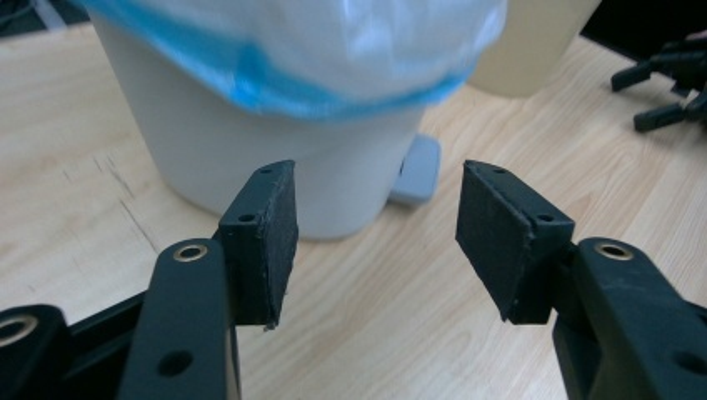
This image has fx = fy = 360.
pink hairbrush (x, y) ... No pink hairbrush in this image.
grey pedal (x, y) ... (417, 170)
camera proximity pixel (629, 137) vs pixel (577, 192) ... Pixel (577, 192).
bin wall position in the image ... (250, 150)
